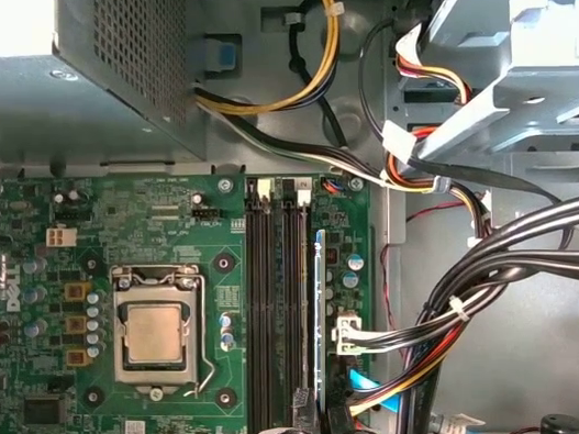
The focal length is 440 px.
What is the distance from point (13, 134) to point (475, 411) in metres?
0.282

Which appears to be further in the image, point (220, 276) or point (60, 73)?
point (220, 276)

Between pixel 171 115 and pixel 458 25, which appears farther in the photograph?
pixel 171 115

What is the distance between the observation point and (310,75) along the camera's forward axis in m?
0.258

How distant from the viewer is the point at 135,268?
24.5 cm

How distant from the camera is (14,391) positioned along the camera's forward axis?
0.804 ft

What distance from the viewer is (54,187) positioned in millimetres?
249

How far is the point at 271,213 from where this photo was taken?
237 mm

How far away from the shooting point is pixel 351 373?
8.56 inches

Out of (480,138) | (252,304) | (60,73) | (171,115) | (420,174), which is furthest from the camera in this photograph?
(252,304)

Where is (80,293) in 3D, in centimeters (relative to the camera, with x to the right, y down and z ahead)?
(-11.6, 4.3, 23.9)

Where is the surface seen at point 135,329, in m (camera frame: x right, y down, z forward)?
(-0.085, 0.062, 0.238)

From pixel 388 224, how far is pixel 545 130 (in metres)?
0.107

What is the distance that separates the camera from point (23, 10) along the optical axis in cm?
10.5

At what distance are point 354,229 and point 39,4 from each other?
17.6 cm

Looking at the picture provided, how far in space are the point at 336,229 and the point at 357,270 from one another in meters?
0.026

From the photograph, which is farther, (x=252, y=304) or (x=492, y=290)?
(x=252, y=304)

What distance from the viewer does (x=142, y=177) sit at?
0.249 m

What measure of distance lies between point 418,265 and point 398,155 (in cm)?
9.6

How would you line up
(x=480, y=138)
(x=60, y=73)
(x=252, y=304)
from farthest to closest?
(x=252, y=304) > (x=480, y=138) > (x=60, y=73)

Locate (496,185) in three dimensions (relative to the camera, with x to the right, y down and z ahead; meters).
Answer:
(0.083, -0.013, 0.174)

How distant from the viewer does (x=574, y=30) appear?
3.81 inches

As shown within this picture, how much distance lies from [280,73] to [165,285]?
0.139 meters
